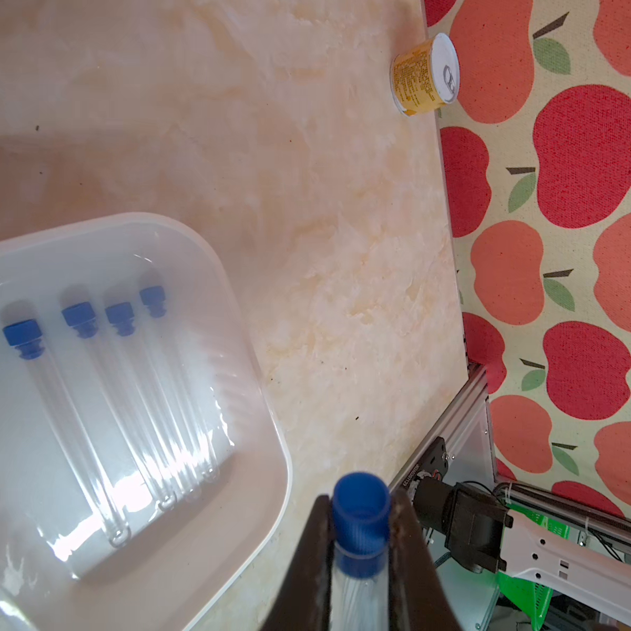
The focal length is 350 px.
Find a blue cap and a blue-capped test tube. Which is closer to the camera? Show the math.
Blue cap: at (360, 502), depth ~ 8.8 cm
Blue-capped test tube: at (23, 334), depth ~ 21.0 cm
Compare the depths: 8.8 < 21.0
Answer: blue cap
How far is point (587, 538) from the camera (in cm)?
71.5
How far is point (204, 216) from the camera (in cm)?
29.5
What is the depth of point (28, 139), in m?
0.213
